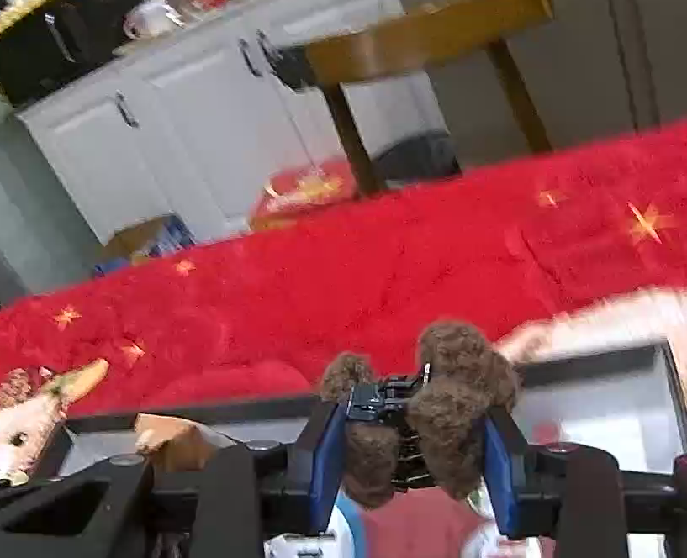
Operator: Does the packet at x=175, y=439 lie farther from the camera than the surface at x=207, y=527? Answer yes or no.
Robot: yes
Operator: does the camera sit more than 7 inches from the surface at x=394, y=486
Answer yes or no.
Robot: no
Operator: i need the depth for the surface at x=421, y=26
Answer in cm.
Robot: 88.8 centimeters
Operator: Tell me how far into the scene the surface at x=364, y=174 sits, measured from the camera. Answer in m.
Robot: 1.149 meters
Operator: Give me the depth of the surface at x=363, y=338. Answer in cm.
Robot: 35.1 centimeters
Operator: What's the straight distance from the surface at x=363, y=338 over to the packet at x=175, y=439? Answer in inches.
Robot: 7.3 inches
